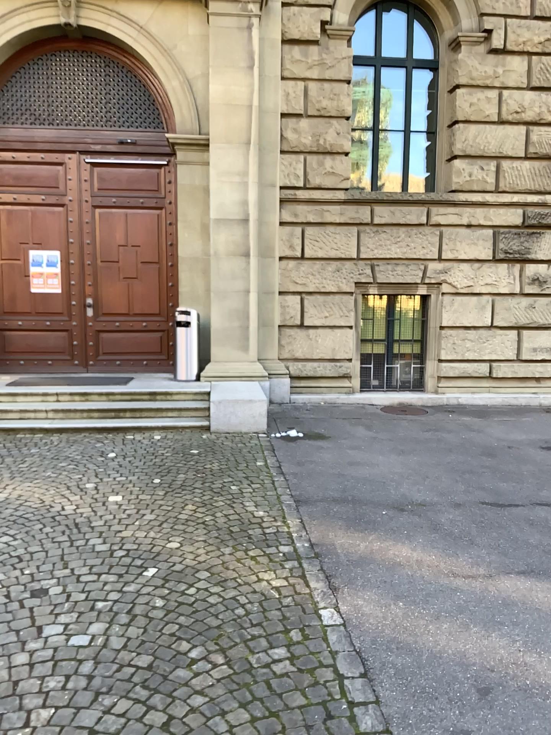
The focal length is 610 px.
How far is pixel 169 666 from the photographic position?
9.02 feet

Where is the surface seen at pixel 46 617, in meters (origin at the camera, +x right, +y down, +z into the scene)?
(-1.18, 1.33, 3.14)

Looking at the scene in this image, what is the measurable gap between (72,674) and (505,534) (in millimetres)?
2945

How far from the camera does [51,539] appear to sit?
13.3ft

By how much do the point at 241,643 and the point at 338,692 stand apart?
21.9 inches

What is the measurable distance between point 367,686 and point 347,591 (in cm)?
82

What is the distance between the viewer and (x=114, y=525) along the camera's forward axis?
432cm

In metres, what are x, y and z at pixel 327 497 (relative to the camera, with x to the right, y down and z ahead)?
(0.43, 1.12, 4.98)

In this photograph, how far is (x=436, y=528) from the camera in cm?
436

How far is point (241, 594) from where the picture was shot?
340 centimetres

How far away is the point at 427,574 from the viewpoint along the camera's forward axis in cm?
364

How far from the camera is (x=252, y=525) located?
4.39 meters

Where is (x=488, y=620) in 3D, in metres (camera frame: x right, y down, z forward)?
(1.10, 1.34, 3.14)

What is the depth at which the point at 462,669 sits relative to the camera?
108 inches

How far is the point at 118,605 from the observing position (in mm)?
3256
